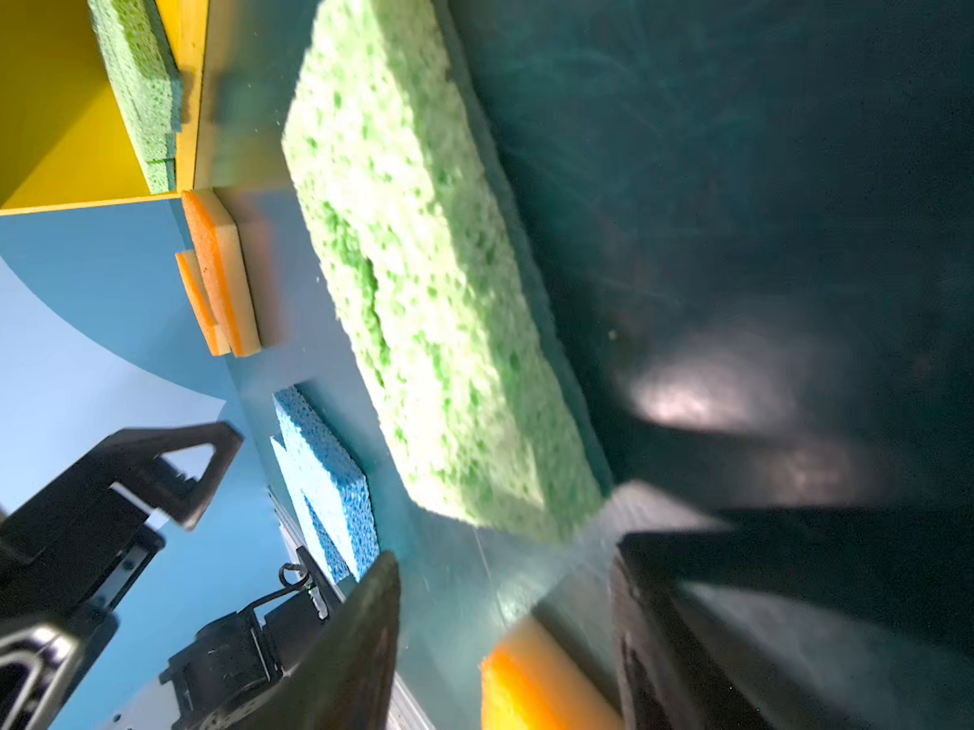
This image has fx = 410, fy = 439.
Image-space vertical direction needed to move the light blue sponge located at <333, 485> onto the orange sponge located at <211, 224>: up or down? up
In which vertical direction, as seen in the image, should the gripper move to get farther from the green sponge located at <402, 214>? down
Which way along the image's horizontal axis does the green sponge located at <402, 214> need to go to meet the orange sponge located at <211, 224>? Reply with left or right. left
Holding the gripper in place, does the light blue sponge located at <333, 485> have to shift left to align with it horizontally? Yes or no? no
Against the light blue sponge located at <333, 485> as a reference, what is the depth of the green sponge located at <402, 214> relative to the camera? Answer farther or closer. closer
